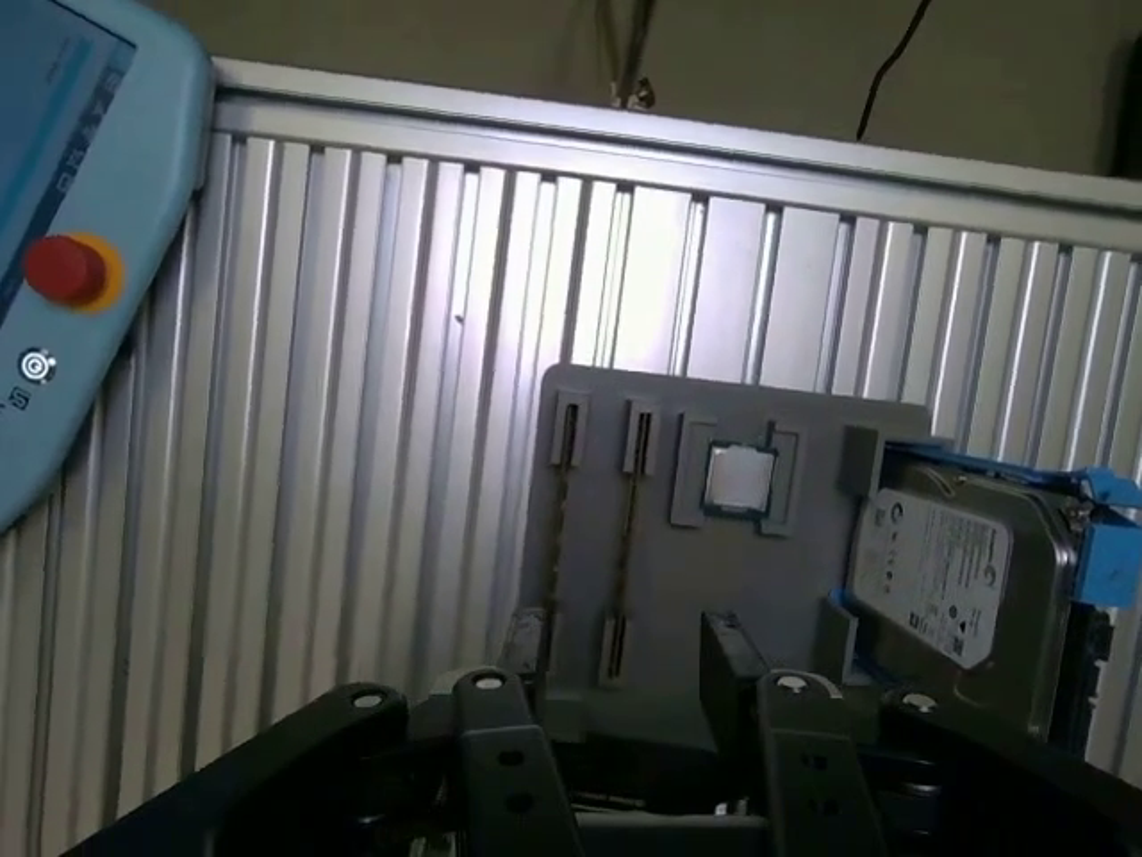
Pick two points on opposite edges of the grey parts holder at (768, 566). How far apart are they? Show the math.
Actual span ≈ 16.9 cm
Edge pixels: (528, 523), (846, 559)
Apparent span = √((846 - 528)² + (559 - 523)²) = 320 px
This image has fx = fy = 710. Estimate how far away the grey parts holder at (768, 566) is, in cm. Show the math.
Depth = focal length × actual span / apparent span = 710 × 16.9 / 320 = 37.5 cm
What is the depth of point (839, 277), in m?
0.37
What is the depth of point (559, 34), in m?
1.06
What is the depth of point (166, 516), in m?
0.37
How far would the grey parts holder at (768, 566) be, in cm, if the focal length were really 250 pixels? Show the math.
Depth = focal length × actual span / apparent span = 250 × 16.9 / 320 = 13.2 cm
